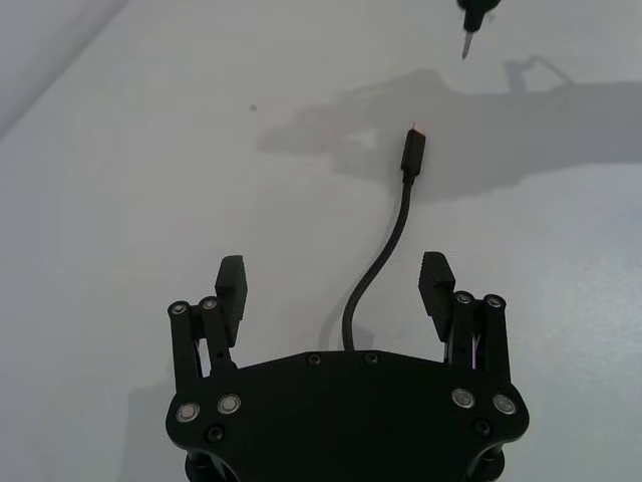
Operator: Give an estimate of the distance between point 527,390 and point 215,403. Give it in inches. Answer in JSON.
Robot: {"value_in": 6.6}
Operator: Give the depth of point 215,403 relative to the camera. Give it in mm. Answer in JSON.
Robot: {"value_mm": 104}
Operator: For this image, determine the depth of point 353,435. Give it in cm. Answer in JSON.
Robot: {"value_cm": 9.7}
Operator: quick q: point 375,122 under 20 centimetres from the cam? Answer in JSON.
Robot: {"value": false}
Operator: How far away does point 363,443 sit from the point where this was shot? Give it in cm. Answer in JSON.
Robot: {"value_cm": 9.5}
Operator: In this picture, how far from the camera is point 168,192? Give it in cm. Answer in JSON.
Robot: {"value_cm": 28.5}
